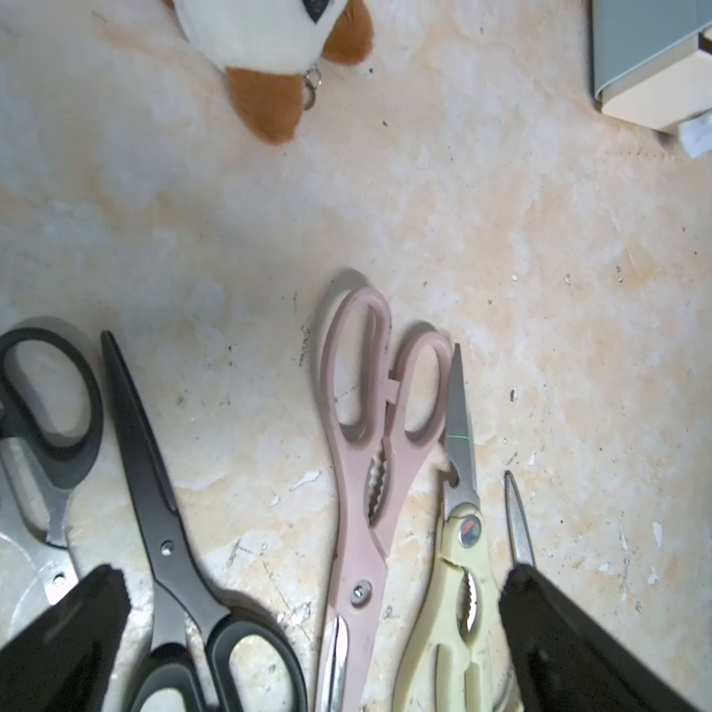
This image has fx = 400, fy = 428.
Q: Are my fingertips within 12 cm of the all-black matte scissors at x=183, y=594?
A: Yes.
Q: How big is the gap between the gripper tips and the pink scissors at x=368, y=498?
A: Approximately 9.3 cm.
Q: How far is it, along the gripper's heading, from the fingertips to the plush dog?
A: Approximately 10.9 cm.
Q: Sideways move to line up with the plush dog, please.
A: 2.0 cm left.
Q: Operator here: in the gripper camera, should I jog up or down to aim at the plush dog?
A: Up.
